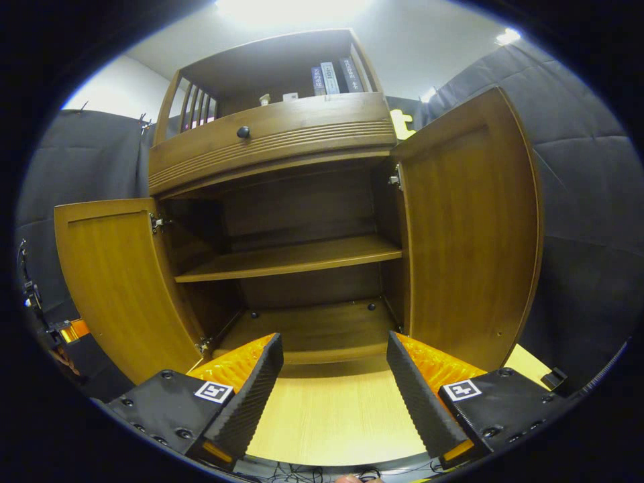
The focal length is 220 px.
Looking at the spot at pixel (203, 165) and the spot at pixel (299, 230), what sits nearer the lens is the spot at pixel (203, 165).
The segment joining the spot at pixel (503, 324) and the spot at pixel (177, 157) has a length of 62.3 centimetres.
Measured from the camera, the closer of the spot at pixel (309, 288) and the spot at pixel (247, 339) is the spot at pixel (247, 339).
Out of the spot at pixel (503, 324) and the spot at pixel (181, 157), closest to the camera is the spot at pixel (503, 324).
